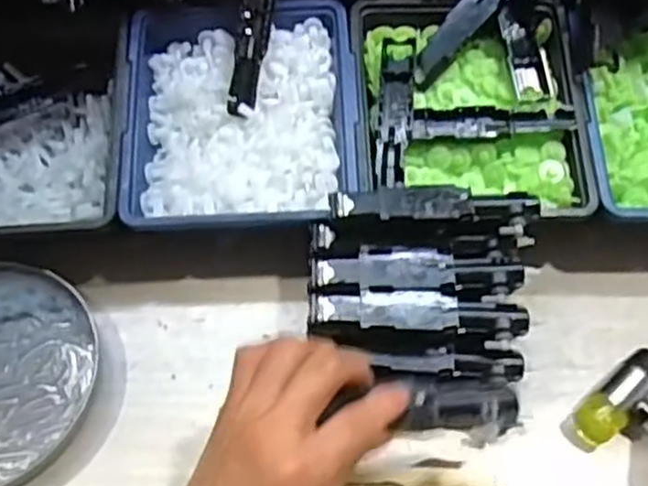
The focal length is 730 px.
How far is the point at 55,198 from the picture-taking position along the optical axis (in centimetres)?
47.4

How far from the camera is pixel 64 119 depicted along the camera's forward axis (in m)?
0.520

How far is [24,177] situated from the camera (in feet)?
1.617

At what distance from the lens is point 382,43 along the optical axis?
49.1cm

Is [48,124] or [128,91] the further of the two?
[48,124]

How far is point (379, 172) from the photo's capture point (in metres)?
0.447

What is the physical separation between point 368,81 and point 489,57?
8.5 centimetres

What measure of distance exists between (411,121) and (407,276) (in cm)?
11.4

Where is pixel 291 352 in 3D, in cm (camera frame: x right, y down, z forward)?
(-1.5, 4.9, 32.6)

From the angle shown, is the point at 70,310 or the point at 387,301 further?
the point at 70,310

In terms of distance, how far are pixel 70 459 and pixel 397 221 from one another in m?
0.233

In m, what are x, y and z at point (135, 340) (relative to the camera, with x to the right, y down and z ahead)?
(-0.117, 0.060, 0.452)

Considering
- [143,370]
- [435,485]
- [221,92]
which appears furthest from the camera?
[221,92]

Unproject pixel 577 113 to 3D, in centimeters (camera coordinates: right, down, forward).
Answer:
(16.1, -8.2, 46.3)

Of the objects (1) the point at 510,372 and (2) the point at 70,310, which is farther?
(2) the point at 70,310

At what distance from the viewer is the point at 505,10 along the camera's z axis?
494 millimetres

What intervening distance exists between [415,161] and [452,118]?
0.123 ft

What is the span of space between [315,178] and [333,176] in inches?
0.46

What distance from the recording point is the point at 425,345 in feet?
1.323

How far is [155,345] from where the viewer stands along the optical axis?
0.451 m

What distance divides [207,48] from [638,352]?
0.337 meters

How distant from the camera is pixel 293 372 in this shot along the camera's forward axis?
12.50 inches

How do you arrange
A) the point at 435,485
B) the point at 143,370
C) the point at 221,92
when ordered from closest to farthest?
the point at 435,485
the point at 143,370
the point at 221,92
